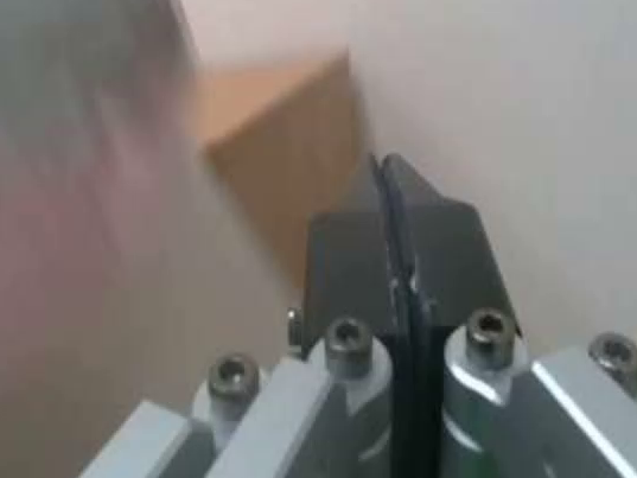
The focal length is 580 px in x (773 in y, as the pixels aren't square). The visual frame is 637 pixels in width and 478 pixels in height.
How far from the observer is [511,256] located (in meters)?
0.64

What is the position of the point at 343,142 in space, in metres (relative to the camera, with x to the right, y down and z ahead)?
(0.027, -0.078, 0.617)

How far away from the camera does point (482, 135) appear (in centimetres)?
61.5

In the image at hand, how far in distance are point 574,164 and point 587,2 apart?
0.12 meters

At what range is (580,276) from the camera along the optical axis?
62.8 cm

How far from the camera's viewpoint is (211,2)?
2.150 ft

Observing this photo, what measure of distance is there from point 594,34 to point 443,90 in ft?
0.51

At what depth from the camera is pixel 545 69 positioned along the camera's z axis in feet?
1.91

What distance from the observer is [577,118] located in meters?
0.58

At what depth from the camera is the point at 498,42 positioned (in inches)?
23.06

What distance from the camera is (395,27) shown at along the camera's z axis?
60.9 cm

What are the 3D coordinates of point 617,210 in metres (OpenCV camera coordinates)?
(0.317, -0.023, 0.600)

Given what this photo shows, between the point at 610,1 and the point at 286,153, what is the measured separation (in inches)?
13.52

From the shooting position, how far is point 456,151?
62.6cm

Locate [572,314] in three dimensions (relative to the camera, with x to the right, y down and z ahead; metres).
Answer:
(0.284, 0.063, 0.642)
